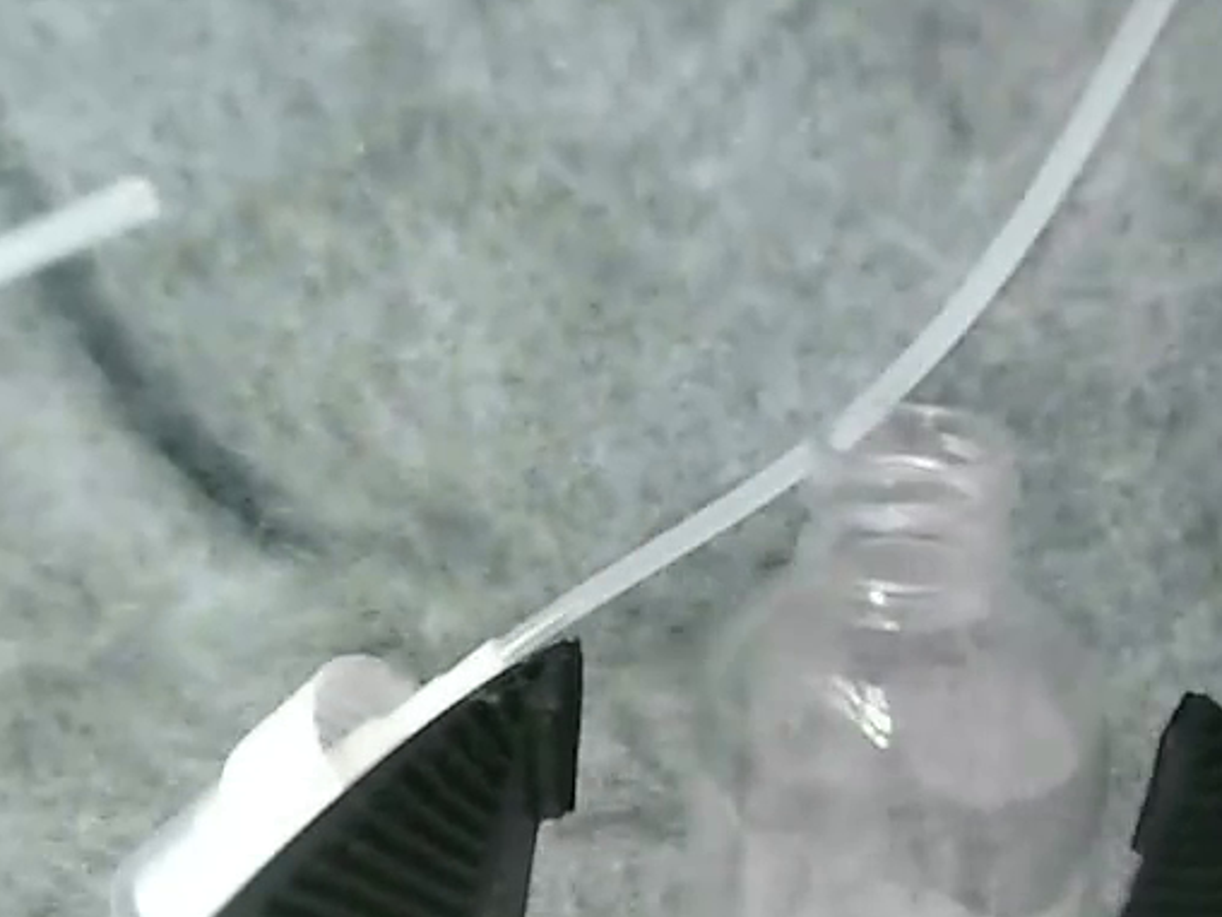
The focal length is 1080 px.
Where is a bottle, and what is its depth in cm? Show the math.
Position in the image: (900, 795)
Edges: (698, 744), (1102, 744)
Apparent size = 1102 - 698 = 404 px
True size ~ 5.1 cm
Depth = focal length * true size / apparent size = 1080 * 5.1 / 404 = 13.6 cm
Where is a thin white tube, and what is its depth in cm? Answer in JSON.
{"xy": [126, 205], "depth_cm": 11.3}
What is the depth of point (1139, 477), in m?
0.128
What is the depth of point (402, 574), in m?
0.129
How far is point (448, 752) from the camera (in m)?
0.109
